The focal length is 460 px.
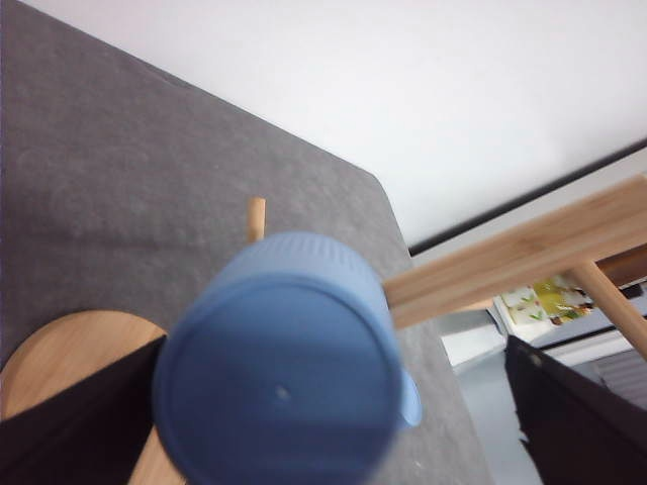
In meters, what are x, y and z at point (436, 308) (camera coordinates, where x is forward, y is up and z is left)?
(0.197, -0.029, -0.043)

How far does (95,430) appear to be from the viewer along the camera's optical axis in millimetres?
86

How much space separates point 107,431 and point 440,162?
38.23 inches

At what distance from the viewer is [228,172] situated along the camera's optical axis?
1.824 ft

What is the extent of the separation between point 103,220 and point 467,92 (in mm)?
612

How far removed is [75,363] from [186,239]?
0.555 feet

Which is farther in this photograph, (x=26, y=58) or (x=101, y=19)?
(x=101, y=19)

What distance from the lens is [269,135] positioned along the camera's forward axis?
2.209 ft

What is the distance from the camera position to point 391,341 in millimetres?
95

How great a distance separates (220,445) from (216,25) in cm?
49.8

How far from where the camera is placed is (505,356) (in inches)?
4.68

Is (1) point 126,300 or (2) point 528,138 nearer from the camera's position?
(1) point 126,300

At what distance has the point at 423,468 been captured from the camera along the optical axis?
0.642 m

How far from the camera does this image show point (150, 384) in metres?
0.104

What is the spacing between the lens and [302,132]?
73.4 cm

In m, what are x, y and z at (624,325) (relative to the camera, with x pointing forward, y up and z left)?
(0.172, -0.031, -0.107)

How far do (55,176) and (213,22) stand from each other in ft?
0.789

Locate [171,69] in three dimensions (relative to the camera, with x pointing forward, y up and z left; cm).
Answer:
(53.5, 20.0, 19.1)

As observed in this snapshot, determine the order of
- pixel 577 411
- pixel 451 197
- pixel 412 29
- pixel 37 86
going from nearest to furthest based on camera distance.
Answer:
1. pixel 577 411
2. pixel 37 86
3. pixel 412 29
4. pixel 451 197

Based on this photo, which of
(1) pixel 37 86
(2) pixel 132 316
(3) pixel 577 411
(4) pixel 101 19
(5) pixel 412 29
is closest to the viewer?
(3) pixel 577 411

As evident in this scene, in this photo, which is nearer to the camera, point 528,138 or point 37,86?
point 37,86

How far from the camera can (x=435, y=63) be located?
2.200 feet

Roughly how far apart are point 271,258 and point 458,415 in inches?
32.15
